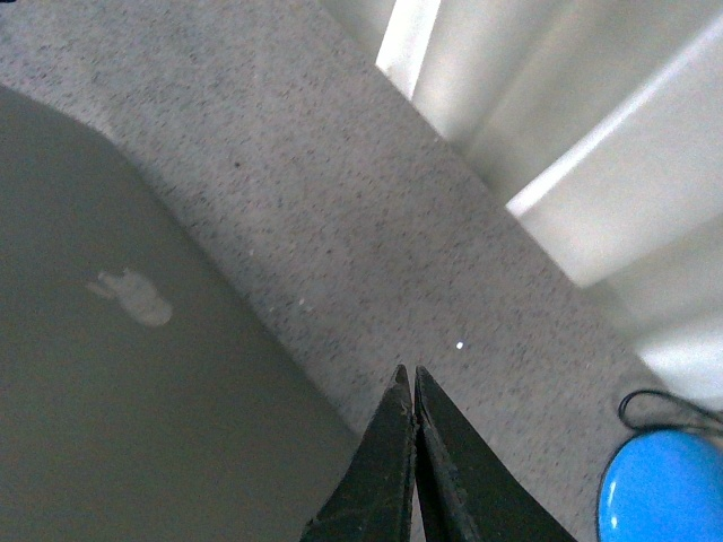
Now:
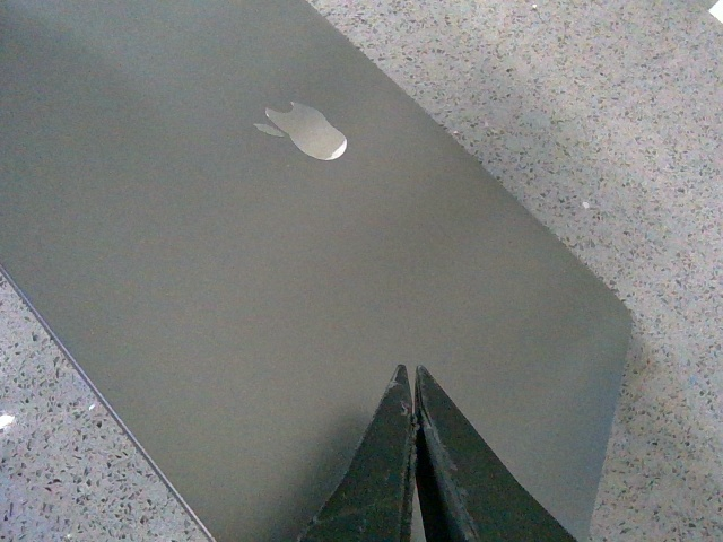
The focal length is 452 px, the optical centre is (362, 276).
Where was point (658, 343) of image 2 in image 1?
hidden
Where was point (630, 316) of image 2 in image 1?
hidden
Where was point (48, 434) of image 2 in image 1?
out of view
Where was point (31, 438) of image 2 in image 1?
out of view
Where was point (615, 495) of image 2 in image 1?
out of view
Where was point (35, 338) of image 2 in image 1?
out of view
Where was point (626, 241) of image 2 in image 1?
hidden
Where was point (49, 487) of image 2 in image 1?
out of view
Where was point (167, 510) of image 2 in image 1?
out of view
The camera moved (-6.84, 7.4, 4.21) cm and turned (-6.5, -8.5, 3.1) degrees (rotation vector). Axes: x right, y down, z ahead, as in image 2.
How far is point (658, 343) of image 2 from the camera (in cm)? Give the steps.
Match in image 1: hidden, so can't triangulate
Depth by eye ≈ 23.7 cm
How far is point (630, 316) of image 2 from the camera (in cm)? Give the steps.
Match in image 1: hidden, so can't triangulate
Depth by eye ≈ 23.4 cm
